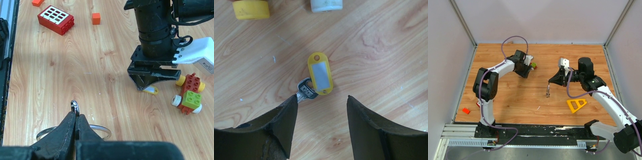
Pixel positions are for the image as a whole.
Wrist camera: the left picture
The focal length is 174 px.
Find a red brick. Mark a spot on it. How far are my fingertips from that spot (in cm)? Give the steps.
Where the fingertips would meet: at (76, 116), depth ≈ 14.9 cm
Red brick: at (55, 19), depth ≈ 53.1 cm
Forward = object depth - fingertip depth = 53.1 - 14.9 = 38.2 cm
Right of the fingertips ≈ -7.9 cm
Down from the fingertips ≈ -25.3 cm
Distance = √(forward² + right² + down²) = √(38.2² + (-7.9)² + (-25.3)²) = 46.5 cm
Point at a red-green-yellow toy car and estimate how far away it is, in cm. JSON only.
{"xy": [189, 94], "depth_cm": 39.3}
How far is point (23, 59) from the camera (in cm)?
49.8
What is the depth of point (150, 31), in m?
0.296
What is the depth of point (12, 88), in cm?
45.4
